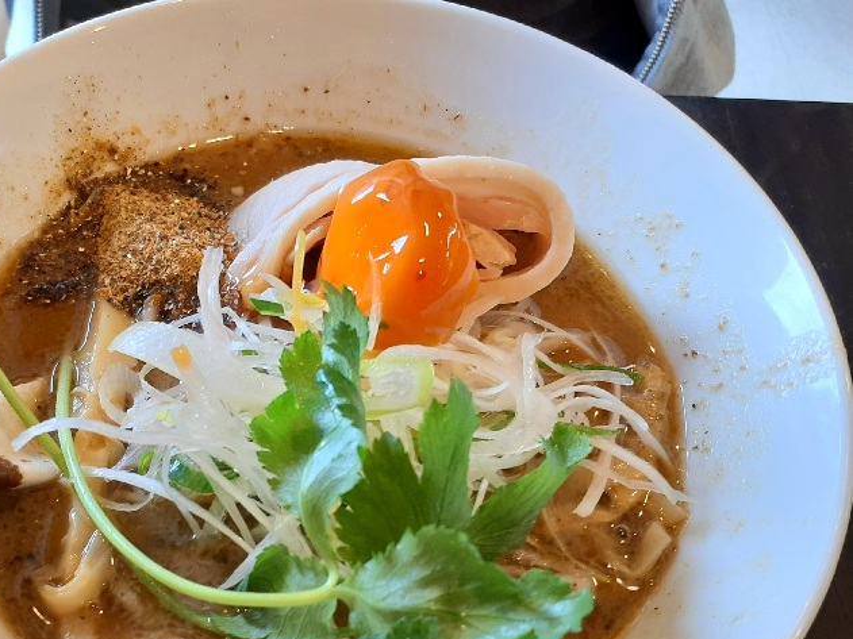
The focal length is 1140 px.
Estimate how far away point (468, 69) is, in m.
0.301
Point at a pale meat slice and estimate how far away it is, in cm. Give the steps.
Location: (476, 210)
Opposite edges: (230, 218), (573, 226)
Size in the image = sqrt((573 - 230)^2 + (226 - 218)^2) = 343 px
True size: about 8.3 cm
Depth = focal length * true size / size in the image = 1140 * 8.3 / 343 = 27.6 cm
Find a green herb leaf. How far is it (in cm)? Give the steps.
Location: (318, 420)
Opposite edges: (321, 555), (334, 291)
Size in the image = sqrt((334 - 321)^2 + (555 - 291)^2) = 264 px
True size: about 4.7 cm
Depth = focal length * true size / size in the image = 1140 * 4.7 / 264 = 20.3 cm
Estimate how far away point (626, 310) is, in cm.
29.0
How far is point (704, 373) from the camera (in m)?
0.272
